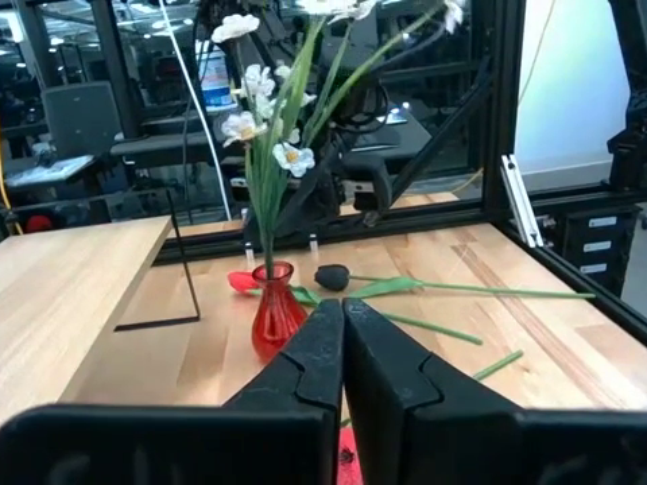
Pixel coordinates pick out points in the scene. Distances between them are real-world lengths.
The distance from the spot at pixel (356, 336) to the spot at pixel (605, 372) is 0.436 m.
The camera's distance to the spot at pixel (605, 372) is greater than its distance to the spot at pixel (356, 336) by 0.338 m.
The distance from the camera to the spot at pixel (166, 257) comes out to 0.727 m.
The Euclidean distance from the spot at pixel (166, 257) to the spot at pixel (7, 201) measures 1.469 m.
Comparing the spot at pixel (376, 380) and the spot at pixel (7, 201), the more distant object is the spot at pixel (7, 201).
